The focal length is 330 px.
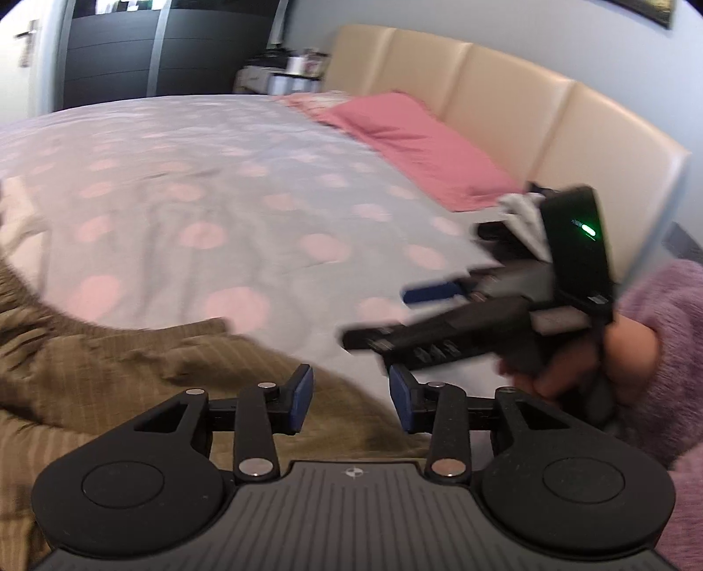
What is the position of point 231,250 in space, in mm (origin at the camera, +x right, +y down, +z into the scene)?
(-157, -55, 400)

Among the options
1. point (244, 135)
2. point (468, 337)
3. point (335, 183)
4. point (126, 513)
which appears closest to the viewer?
point (126, 513)

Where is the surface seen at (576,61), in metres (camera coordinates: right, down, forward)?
(0.789, -0.822, 0.740)

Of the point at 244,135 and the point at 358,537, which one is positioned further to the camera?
the point at 244,135

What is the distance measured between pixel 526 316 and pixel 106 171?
710 mm

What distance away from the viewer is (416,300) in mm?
306

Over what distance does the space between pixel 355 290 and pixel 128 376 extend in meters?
0.279

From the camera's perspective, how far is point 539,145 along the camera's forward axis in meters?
0.910

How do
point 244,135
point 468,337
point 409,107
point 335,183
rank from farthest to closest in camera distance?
point 409,107
point 244,135
point 335,183
point 468,337

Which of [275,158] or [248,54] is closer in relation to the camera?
[275,158]

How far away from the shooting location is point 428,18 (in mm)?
1118

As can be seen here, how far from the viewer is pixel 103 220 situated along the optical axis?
364 mm

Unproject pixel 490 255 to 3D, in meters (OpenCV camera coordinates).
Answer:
(0.272, -0.075, 0.617)

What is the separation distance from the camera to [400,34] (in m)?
1.175

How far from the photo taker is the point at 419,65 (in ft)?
3.812

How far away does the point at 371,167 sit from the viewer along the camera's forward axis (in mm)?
839

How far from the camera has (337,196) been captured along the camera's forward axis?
24.58 inches

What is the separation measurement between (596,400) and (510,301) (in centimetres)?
9.6

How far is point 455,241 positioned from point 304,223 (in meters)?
0.299

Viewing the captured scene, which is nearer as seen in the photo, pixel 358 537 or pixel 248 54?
pixel 358 537

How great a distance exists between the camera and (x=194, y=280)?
0.337 metres

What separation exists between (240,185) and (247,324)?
0.345m

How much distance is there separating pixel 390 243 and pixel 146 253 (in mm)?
367
